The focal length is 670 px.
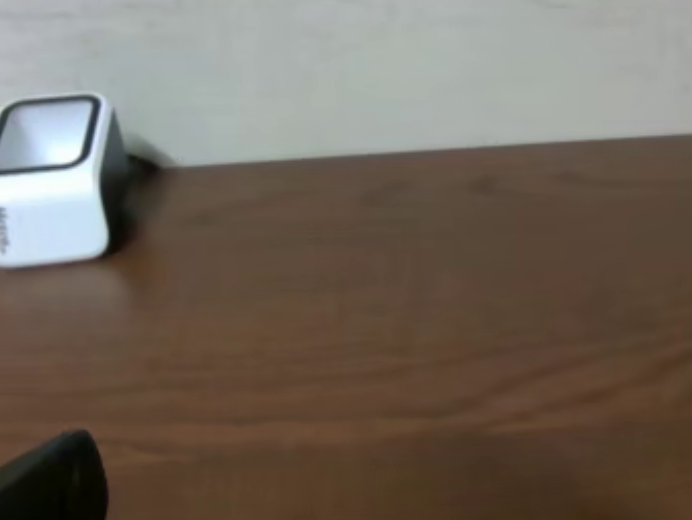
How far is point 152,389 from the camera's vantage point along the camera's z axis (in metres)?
0.37

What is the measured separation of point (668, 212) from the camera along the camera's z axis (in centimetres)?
47.2

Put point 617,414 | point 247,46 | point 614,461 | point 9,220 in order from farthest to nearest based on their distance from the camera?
1. point 247,46
2. point 9,220
3. point 617,414
4. point 614,461

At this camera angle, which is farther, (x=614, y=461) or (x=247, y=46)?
(x=247, y=46)

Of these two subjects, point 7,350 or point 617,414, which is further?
point 7,350

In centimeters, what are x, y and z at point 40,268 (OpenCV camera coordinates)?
(-21.1, 0.5, 49.3)

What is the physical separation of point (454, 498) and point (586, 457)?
6.5 centimetres

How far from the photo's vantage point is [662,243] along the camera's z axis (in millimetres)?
439

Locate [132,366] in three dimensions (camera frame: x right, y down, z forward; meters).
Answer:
(-0.118, 0.060, 0.392)

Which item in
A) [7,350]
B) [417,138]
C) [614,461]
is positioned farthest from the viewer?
[417,138]

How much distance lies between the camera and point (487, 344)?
37.3 centimetres

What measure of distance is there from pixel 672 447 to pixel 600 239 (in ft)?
0.61

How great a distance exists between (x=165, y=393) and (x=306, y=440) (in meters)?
0.09

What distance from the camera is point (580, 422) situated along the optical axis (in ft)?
1.04

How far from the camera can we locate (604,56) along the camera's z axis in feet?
1.80

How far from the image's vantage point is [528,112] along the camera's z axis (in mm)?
577

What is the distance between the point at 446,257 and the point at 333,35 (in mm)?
221

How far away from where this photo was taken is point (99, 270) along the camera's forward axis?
0.48 metres

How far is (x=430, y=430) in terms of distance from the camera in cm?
32.5

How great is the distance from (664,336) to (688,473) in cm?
9.9

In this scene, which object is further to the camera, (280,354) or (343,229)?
(343,229)

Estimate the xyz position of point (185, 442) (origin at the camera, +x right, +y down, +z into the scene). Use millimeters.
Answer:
(-77, 89, 339)

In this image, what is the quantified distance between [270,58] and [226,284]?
213 mm
